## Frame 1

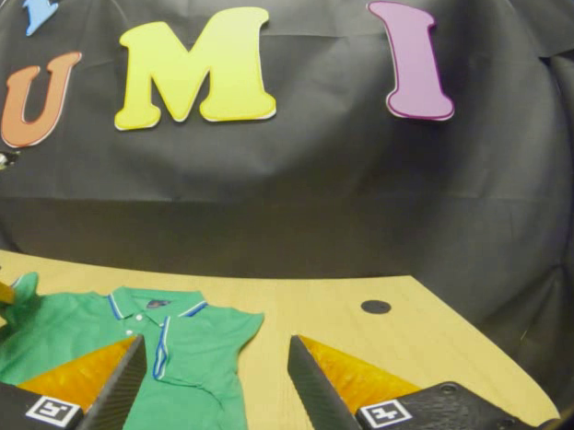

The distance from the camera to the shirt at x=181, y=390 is 9.8 inches.
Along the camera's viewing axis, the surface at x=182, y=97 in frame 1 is 20.5 inches out.
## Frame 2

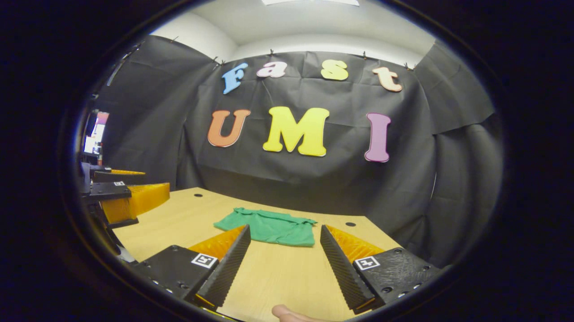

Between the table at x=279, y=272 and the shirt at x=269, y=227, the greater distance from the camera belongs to the shirt.
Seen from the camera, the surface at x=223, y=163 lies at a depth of 32.7 inches.
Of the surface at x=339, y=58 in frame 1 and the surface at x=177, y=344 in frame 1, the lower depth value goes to the surface at x=177, y=344 in frame 1.
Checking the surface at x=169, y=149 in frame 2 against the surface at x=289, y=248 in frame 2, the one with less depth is the surface at x=289, y=248 in frame 2.
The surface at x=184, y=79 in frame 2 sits 28.7 inches from the camera.
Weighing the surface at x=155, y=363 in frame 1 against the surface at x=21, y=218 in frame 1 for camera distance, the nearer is the surface at x=155, y=363 in frame 1.
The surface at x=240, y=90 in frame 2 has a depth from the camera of 35.9 inches.
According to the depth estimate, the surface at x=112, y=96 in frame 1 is 20.6 inches from the camera.
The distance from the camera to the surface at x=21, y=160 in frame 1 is 20.4 inches.
